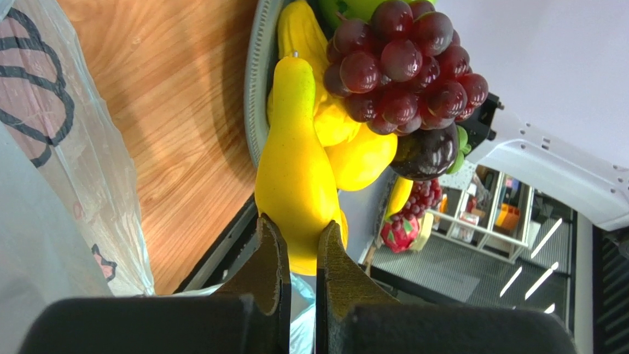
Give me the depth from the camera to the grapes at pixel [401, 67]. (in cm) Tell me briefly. It's roughly 17.2 centimetres from the lens.
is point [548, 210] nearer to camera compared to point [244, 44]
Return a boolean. False
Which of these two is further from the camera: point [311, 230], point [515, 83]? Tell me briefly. It would be point [515, 83].
